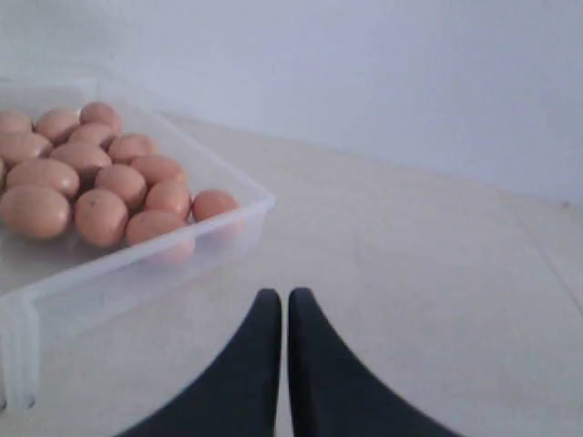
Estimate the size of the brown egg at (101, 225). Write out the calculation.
Real size: about 5.0 cm
Opposite edges: (101, 188), (101, 247)
Size in pixels = 247 - 188 = 59 px
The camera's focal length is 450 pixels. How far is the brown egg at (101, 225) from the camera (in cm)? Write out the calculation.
Distance = focal length * real size / size in pixels = 450 * 5.0 / 59 = 38.1 cm
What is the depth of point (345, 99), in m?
0.64
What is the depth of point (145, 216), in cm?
38.0
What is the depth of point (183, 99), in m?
0.65
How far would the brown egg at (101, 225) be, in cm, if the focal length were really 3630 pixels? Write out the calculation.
Distance = focal length * real size / size in pixels = 3630 * 5.0 / 59 = 307.6 cm
